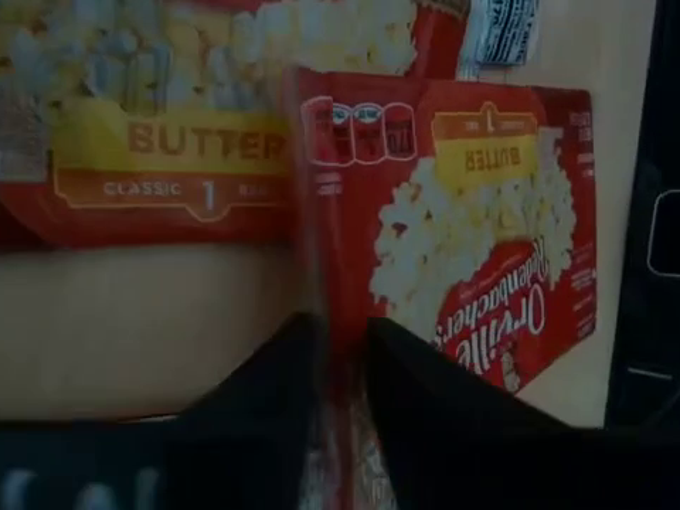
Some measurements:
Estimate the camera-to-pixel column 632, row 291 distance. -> ~10.1 inches
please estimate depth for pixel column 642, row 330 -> ~10.1 inches
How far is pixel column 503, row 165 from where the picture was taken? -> ~5.8 inches
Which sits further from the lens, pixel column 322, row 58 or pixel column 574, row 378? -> pixel column 574, row 378
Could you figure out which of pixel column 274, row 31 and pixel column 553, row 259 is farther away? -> pixel column 553, row 259
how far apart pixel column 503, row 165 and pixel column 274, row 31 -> ~3.1 inches
